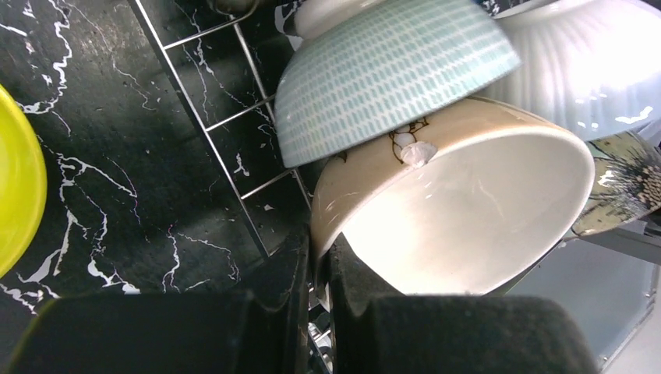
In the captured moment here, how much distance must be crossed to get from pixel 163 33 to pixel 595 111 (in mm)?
224

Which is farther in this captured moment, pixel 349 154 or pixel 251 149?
pixel 251 149

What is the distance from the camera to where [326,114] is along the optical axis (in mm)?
117

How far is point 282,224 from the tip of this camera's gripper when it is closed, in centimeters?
9.7

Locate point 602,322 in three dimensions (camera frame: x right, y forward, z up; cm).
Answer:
(49.4, 59.0, -23.5)

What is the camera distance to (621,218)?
7.40 inches

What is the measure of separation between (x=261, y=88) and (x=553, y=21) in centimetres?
16.3

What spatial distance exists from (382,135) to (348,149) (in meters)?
0.02

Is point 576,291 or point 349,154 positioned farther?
point 576,291

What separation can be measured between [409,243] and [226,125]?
0.423 ft

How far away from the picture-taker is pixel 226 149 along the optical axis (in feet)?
0.69

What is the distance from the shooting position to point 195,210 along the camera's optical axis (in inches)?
8.27

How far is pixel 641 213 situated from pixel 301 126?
0.20 meters

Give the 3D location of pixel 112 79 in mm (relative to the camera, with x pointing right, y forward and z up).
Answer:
(-110, 173, 58)

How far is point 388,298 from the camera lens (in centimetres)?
3.3

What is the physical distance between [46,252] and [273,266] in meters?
0.16

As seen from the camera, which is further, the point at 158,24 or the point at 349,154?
the point at 158,24

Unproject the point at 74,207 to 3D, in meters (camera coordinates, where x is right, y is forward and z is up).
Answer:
(-0.134, 0.178, -0.009)

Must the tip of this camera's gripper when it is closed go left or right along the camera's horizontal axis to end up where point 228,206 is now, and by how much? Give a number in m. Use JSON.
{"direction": "left", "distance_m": 0.060}

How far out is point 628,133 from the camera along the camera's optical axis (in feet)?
0.66

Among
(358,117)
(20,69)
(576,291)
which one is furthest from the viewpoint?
(576,291)

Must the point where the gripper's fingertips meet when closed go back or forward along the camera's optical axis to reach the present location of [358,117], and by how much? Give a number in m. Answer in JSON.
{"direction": "back", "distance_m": 0.038}

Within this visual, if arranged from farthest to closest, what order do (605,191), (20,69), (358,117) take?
(605,191) → (20,69) → (358,117)

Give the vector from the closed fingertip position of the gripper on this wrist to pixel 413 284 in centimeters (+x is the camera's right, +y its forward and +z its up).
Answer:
(4.9, 2.6, -3.1)

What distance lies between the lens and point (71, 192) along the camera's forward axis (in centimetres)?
17.6

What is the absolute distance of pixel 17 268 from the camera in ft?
0.57

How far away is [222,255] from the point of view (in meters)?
0.23
